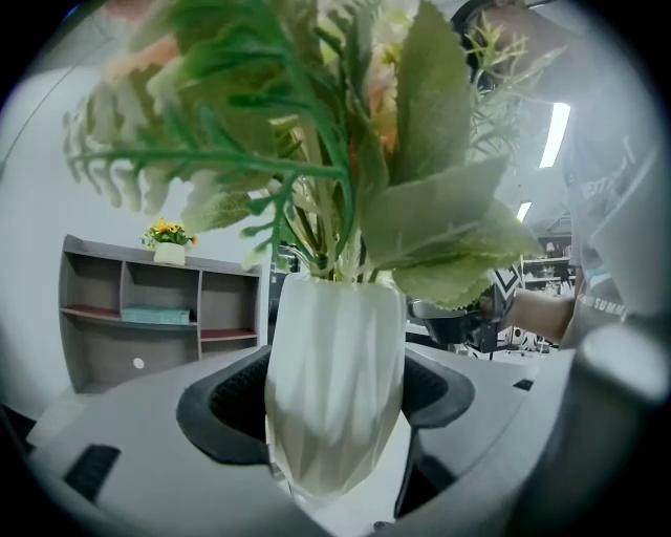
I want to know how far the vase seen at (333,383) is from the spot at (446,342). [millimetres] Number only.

289

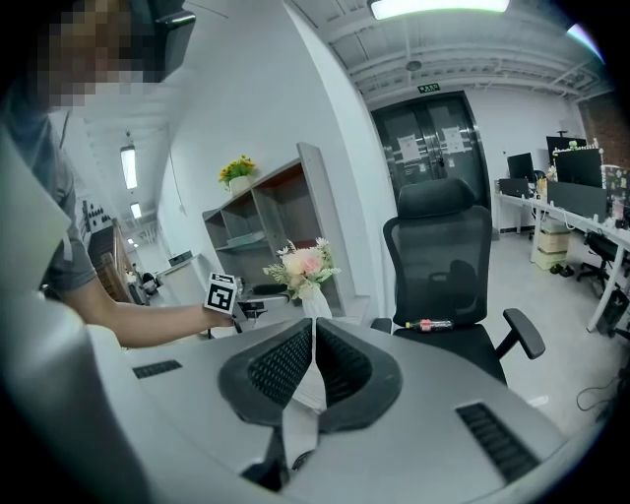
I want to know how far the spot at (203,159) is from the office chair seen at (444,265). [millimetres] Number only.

1472

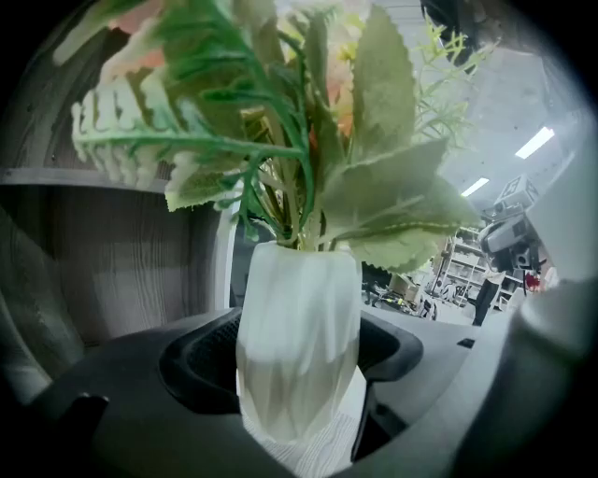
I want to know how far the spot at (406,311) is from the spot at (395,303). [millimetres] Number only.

154

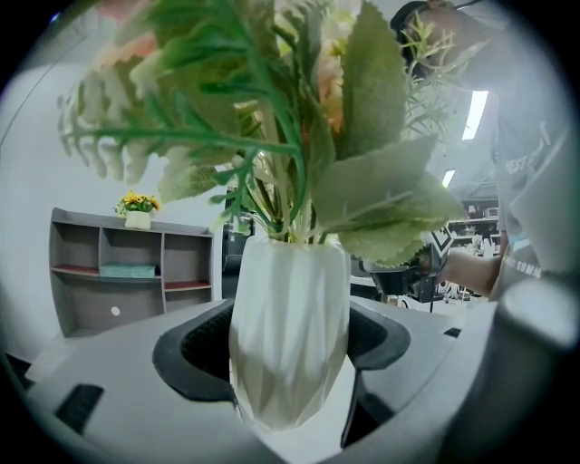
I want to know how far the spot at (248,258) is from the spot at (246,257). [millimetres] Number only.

2

